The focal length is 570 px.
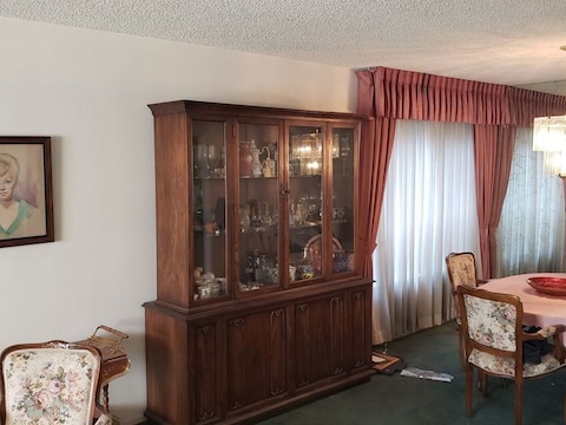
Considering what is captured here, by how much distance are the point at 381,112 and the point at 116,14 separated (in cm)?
229

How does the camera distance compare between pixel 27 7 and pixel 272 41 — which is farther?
pixel 272 41

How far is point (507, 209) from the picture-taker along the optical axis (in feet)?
20.0

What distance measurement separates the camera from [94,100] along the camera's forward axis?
10.1 ft

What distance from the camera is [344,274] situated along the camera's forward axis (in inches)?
156

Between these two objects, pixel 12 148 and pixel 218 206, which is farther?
pixel 218 206

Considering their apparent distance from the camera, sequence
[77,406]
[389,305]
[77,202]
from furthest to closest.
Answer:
1. [389,305]
2. [77,202]
3. [77,406]

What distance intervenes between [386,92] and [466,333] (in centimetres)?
193

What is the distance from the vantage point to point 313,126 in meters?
3.69

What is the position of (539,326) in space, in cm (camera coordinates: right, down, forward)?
(151, 67, 341)

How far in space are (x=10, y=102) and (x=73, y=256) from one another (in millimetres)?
866

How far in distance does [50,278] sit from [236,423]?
1.35 meters

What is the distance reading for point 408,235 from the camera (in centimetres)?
506

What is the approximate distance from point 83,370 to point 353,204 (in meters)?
2.22

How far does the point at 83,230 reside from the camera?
308 cm

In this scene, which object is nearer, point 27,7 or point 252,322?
point 27,7

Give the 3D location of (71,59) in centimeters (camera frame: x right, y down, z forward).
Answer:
(-112, -81, 296)

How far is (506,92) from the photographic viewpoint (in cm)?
554

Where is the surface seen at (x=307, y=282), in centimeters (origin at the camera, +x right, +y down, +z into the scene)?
(16, 46, 372)

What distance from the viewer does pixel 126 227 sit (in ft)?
10.7

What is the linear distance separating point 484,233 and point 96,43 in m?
4.16

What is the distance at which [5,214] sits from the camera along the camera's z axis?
277 cm

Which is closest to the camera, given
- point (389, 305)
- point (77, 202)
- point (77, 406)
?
point (77, 406)
